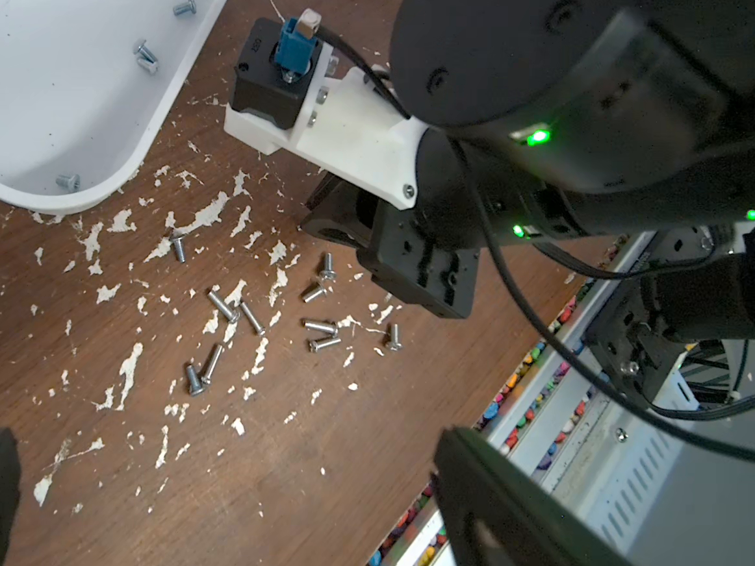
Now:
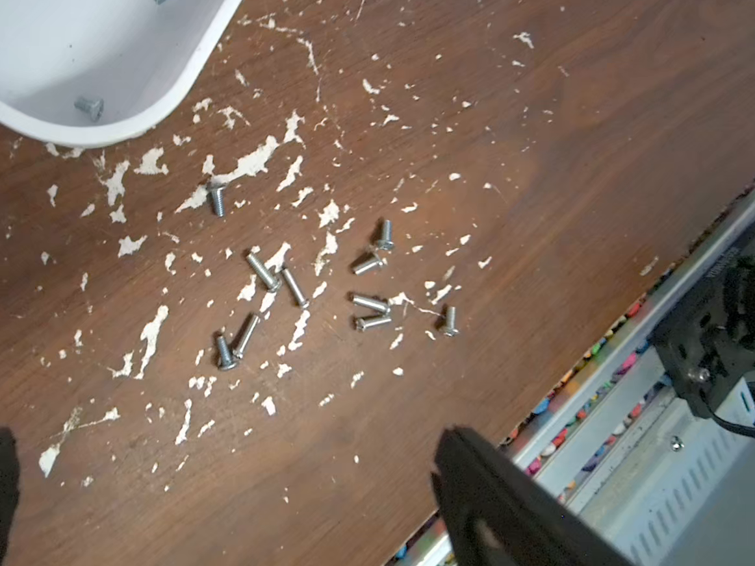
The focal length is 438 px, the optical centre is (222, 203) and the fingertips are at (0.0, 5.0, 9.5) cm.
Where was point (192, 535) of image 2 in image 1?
[176, 554]
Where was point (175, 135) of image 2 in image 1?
[140, 198]
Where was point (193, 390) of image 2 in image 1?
[168, 417]
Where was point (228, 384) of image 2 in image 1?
[199, 409]
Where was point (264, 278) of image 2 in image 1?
[225, 312]
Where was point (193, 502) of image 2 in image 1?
[175, 521]
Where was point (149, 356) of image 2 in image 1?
[127, 388]
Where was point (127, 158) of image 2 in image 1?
[101, 220]
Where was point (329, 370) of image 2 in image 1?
[290, 390]
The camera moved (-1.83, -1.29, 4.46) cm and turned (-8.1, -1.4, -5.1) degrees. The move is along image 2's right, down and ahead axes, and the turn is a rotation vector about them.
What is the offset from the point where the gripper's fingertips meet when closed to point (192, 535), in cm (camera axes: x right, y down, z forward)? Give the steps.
Same point in image 1: (176, 554)
Lens distortion: small
With the camera's turn undone = (176, 554) rotated by (8.1, 1.4, 5.1) degrees = (165, 457)
Parallax in y = 457 - 535 = -78 px
Pixels from centre = 457 - 203 = 254 px
Depth = (focal length × move down - pixels from centre × move ahead) / parallax = (438 × (-1.29) - 254 × 4.46) / (-78) = (-565.02 - 1132.84) / (-78) = -1697.86 / (-78) = 21.8 cm
Right of the camera ≈ -1.5 cm
Down from the camera ≈ 15.5 cm
From the fingertips = (right, down, depth) - fingertips = (-1.5, 15.5, 21.8) - (0.0, 5.0, 9.5) = (-1.5, 10.5, 12.3) cm
Is that point where the fingertips would close? no
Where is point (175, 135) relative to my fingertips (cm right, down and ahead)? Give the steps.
Same point in image 1: (140, 198)
Lens distortion: small
With the camera's turn undone = (140, 198) rotated by (8.1, 1.4, 5.1) degrees = (154, 129)
Parallax in x = 154 - 175 = -21 px
Pixels from centre = 154 - 222 = -68 px
Depth = (focal length × move right - pixels from centre × move ahead) / parallax = (438 × (-1.83) - (-68) × 4.46) / (-21) = (-801.54 - (-303.28)) / (-21) = -498.26 / (-21) = 23.7 cm
Right of the camera ≈ -2.6 cm
Down from the camera ≈ -3.4 cm
From the fingertips = (right, down, depth) - fingertips = (-2.6, -3.4, 23.7) - (0.0, 5.0, 9.5) = (-2.6, -8.4, 14.2) cm
Is that point where the fingertips would close? no
